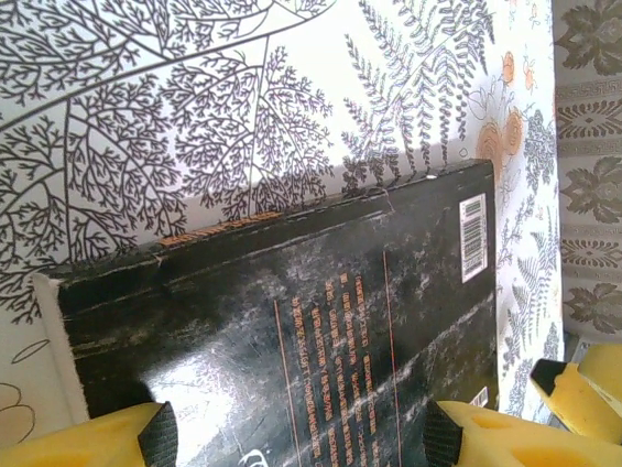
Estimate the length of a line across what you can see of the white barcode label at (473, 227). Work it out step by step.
Real span ≈ 3.8 cm
Edges: (472, 197), (475, 276)
Span in pixels = sqrt((475 - 472)^2 + (276 - 197)^2) = 79 px
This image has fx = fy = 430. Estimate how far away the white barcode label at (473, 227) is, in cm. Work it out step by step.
Distance = focal length * real span / span in pixels = 430 * 3.8 / 79 = 20.7 cm
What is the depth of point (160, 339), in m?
0.093
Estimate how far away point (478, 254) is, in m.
0.210
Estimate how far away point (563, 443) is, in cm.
7.0
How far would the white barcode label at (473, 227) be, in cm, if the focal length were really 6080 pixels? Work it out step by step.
Distance = focal length * real span / span in pixels = 6080 * 3.8 / 79 = 292.5 cm
